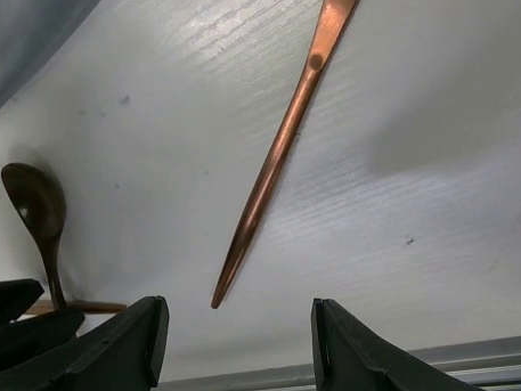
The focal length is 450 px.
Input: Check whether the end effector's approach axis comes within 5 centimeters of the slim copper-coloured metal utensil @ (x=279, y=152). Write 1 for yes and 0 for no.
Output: 1
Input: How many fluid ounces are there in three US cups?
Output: There are 24 US fluid ounces in three US cups.
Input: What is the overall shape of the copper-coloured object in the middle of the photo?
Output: Long, slim and tapered
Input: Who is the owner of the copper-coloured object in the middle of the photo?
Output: The photo does not show who owns it, so I cannot tell.
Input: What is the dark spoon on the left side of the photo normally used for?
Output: Eating, stirring or serving food
